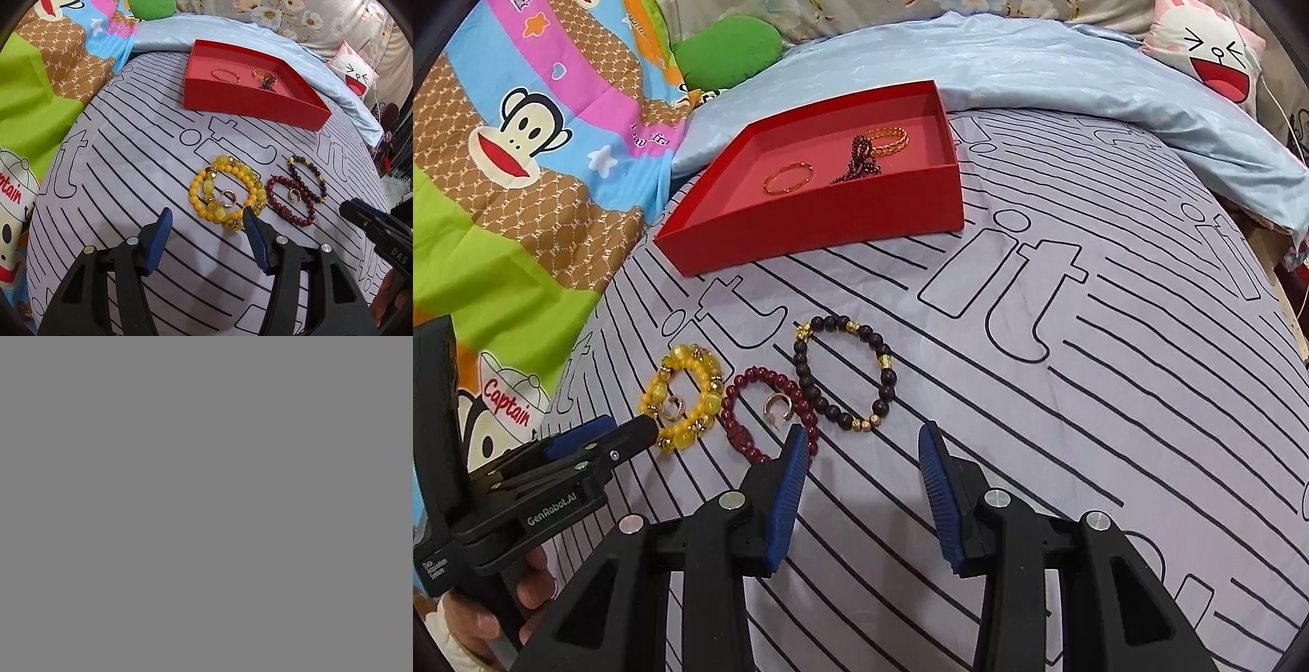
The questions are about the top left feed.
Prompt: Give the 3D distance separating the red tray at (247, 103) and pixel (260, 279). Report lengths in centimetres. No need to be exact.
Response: Looks like 20 centimetres.

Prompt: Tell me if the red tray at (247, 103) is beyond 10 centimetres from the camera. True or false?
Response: True

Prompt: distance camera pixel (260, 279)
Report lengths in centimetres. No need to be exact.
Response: Depth: 11 centimetres.

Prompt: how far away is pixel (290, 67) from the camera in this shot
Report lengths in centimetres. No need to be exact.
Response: It's about 29 centimetres away.

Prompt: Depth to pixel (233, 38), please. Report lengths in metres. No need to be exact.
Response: 0.40 metres from the camera.

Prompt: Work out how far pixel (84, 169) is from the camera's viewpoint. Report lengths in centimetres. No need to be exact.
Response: About 14 centimetres from the camera.

